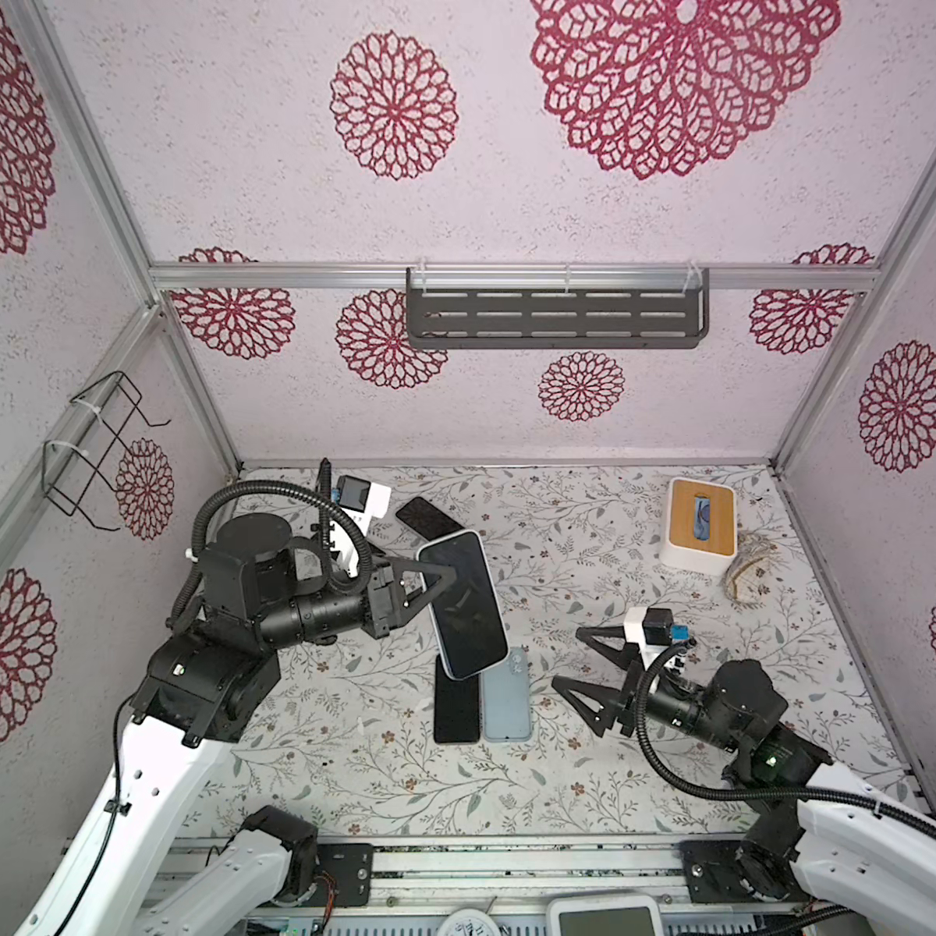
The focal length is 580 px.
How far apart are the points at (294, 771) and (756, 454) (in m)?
1.098
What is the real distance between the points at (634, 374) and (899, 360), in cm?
42.6
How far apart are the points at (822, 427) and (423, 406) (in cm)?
80.0
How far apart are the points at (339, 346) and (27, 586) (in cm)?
60.7
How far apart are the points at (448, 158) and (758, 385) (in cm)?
71.2
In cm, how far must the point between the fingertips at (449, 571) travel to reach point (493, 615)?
7.3
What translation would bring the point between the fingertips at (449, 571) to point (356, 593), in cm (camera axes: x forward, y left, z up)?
-6.8, 8.1, -1.4
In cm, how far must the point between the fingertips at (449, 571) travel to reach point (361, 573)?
11.0
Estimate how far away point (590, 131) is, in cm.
80.1
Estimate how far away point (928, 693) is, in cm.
89.2
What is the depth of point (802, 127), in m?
0.802
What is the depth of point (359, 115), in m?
0.780
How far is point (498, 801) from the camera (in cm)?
82.0
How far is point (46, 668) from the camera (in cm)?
75.2
